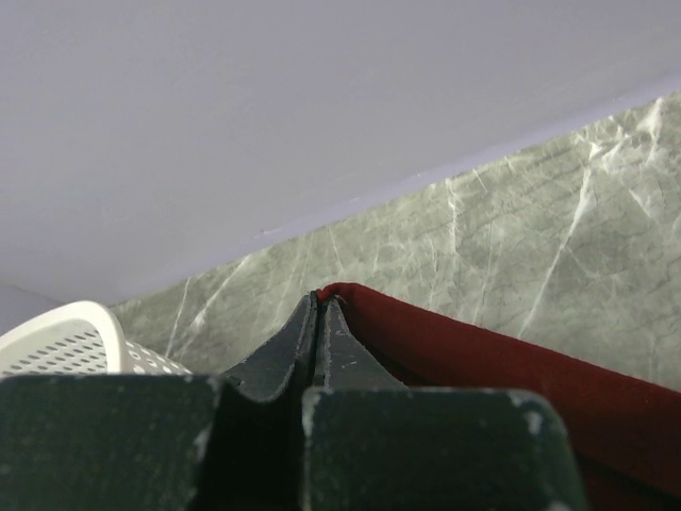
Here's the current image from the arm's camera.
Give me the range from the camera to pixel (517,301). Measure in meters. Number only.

0.199

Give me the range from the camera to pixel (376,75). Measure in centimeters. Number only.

20.1

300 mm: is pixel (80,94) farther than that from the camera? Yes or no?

No

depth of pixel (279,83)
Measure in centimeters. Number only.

20.4

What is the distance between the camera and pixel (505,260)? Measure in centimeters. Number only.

21.1

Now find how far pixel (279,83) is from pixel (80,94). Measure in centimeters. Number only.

9.9

